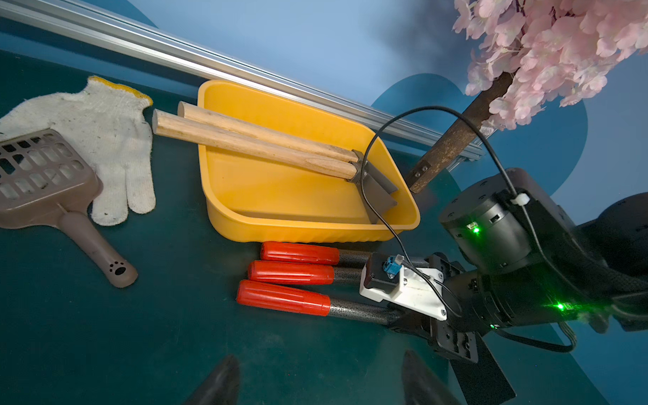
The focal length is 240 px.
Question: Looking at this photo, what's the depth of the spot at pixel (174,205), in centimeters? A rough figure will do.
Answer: Around 29 centimeters

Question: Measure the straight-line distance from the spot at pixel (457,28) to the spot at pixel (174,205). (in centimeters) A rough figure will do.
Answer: Around 46 centimeters

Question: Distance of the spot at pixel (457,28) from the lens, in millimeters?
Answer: Around 374 millimeters

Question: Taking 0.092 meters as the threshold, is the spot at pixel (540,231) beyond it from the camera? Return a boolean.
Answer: True

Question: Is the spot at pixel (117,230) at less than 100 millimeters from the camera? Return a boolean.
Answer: False

